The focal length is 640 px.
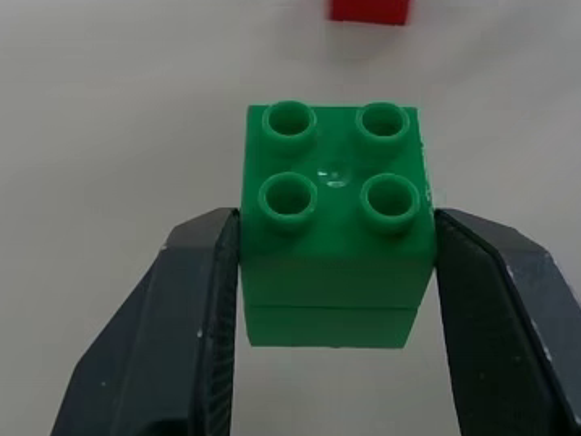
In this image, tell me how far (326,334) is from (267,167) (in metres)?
0.03

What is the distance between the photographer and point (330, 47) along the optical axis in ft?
0.73

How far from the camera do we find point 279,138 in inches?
3.96

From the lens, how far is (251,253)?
0.10 m

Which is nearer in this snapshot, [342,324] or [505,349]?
[505,349]

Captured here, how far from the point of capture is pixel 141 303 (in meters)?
0.07

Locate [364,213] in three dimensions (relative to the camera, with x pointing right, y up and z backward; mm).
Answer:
(11, 1, -94)

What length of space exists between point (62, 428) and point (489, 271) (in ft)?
0.17

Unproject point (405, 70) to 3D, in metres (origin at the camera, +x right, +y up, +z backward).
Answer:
(0.039, 0.050, -0.214)

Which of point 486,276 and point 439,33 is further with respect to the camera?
point 439,33

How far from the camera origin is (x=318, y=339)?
0.11 metres

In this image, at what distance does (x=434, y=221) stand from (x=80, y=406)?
5.8 cm

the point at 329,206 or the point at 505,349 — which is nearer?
the point at 505,349

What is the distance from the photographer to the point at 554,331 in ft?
0.22

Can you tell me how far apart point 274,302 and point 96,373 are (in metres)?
0.04

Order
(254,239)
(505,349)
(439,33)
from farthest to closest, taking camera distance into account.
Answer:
(439,33), (254,239), (505,349)

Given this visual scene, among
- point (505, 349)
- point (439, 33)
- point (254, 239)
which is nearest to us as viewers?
point (505, 349)

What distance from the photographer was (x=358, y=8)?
8.99 inches

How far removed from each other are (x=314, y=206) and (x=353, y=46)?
0.14 metres

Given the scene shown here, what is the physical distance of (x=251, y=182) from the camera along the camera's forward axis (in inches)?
3.98

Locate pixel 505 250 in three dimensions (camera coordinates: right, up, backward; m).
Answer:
(0.026, -0.004, -0.078)

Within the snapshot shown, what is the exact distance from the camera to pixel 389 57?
0.22 metres

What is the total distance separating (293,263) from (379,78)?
0.432ft
